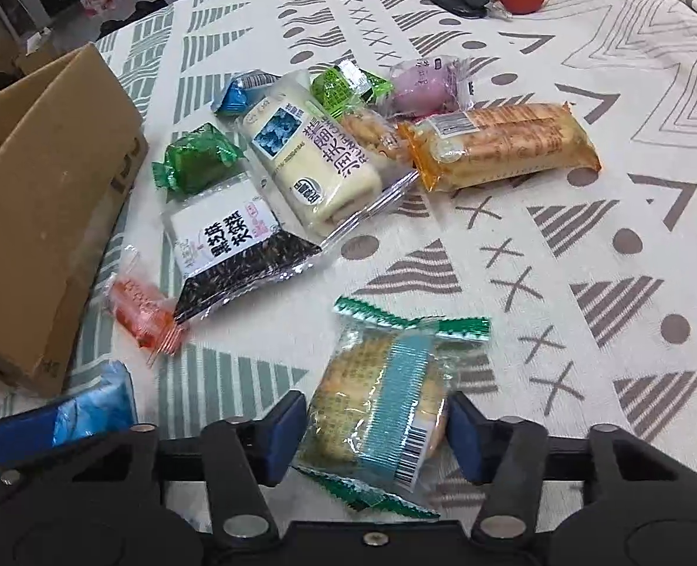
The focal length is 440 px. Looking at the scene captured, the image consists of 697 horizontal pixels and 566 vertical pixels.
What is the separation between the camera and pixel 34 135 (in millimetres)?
175

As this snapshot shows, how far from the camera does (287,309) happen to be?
0.195m

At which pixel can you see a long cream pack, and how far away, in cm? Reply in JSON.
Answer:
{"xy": [314, 173], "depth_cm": 20.7}

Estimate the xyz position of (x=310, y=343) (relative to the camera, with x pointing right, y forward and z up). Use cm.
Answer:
(-1.6, 18.5, -2.6)

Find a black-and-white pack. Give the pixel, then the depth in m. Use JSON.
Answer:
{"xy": [229, 246], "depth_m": 0.185}

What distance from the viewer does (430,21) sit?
0.305m

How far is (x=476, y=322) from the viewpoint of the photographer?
0.160 meters

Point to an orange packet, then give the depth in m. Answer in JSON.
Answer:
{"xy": [144, 311], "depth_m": 0.186}

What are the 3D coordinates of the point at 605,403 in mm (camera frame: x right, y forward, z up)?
(100, 145, -47)

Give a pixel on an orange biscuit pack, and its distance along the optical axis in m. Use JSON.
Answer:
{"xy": [504, 146], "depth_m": 0.187}

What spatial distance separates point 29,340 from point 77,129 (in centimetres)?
12.3

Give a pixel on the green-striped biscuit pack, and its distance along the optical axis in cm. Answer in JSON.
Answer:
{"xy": [384, 407], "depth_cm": 12.8}

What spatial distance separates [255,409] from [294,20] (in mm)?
333

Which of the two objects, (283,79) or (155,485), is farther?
(283,79)

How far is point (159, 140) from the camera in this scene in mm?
291

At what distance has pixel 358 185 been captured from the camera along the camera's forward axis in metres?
0.198

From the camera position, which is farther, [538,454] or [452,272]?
[452,272]

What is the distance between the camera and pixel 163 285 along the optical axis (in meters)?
0.218

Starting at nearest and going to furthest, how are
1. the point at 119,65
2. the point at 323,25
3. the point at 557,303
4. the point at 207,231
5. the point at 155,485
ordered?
the point at 155,485
the point at 557,303
the point at 207,231
the point at 323,25
the point at 119,65

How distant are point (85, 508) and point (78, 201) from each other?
0.210 metres

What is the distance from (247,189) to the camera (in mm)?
223

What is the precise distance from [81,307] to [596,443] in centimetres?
24.5
